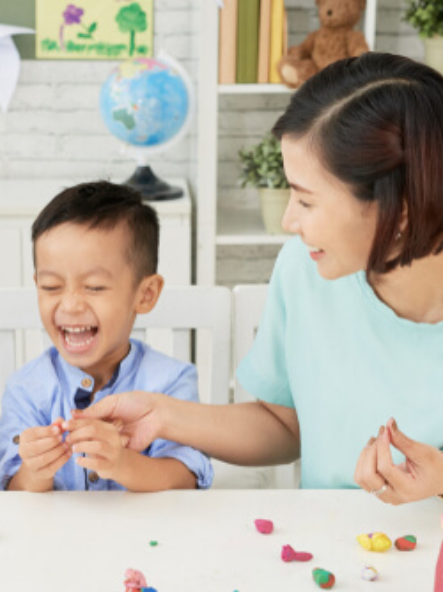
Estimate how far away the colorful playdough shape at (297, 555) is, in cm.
113.7
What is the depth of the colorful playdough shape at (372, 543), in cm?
115.4
